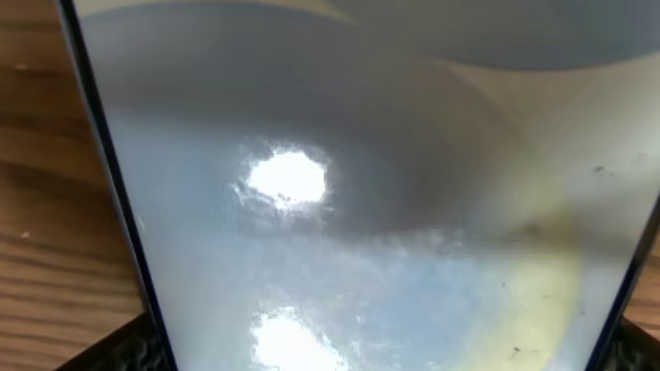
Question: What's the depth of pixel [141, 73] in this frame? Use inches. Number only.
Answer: 2.5

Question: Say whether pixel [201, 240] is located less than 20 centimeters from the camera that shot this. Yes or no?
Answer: Yes

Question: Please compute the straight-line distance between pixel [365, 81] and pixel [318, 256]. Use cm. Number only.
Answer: 2.8

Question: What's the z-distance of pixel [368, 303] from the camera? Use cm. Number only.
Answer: 8.0

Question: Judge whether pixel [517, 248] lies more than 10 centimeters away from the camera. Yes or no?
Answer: No

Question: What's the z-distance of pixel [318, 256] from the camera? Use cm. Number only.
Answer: 7.6

